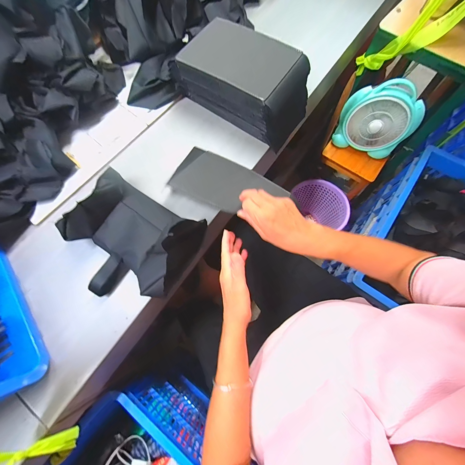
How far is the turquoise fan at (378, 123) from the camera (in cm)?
73.5
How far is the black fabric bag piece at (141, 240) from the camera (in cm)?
39.8
